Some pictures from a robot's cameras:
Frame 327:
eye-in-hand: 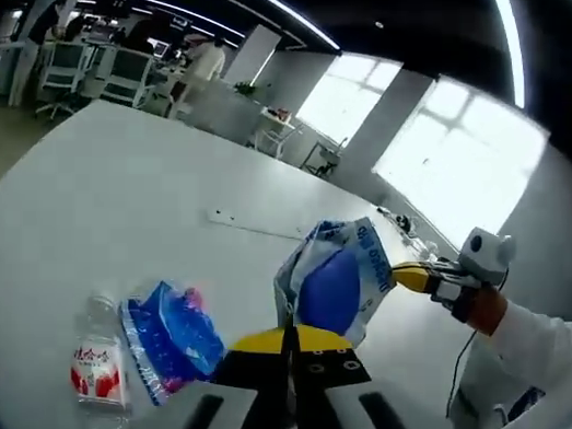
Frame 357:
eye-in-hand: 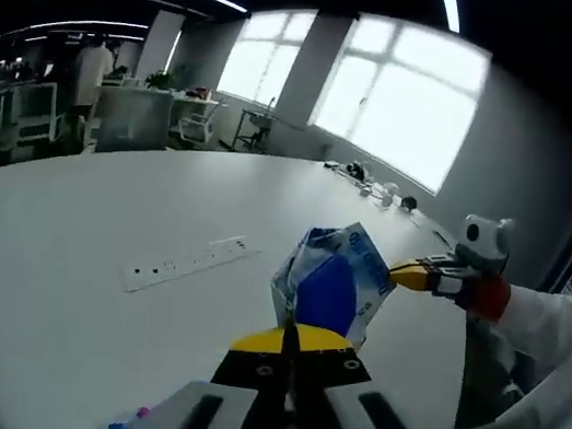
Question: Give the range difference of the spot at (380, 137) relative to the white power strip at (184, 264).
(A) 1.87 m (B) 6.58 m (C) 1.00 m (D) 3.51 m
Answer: (A) 1.87 m

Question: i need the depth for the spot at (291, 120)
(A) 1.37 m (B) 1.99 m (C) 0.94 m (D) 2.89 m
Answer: (D) 2.89 m

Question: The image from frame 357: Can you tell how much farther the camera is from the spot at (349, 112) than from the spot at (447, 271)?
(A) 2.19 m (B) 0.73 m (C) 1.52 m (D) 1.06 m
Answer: (A) 2.19 m

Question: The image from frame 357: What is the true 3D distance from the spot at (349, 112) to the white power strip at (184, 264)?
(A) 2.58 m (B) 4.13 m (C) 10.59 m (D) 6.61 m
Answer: (A) 2.58 m

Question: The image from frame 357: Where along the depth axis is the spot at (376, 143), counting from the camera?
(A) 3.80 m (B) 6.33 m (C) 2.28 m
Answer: (C) 2.28 m

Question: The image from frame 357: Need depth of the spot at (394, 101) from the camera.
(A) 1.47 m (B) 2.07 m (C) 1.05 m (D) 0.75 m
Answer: (B) 2.07 m

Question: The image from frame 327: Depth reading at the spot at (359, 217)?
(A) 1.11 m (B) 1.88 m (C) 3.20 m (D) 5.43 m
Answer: (A) 1.11 m

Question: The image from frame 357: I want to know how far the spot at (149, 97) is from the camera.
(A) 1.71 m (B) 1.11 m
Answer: (B) 1.11 m

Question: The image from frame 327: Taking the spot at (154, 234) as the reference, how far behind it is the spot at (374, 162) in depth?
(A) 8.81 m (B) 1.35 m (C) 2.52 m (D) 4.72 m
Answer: (C) 2.52 m

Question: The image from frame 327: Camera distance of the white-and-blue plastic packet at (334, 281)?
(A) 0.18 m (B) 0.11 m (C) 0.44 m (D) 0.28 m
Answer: (A) 0.18 m

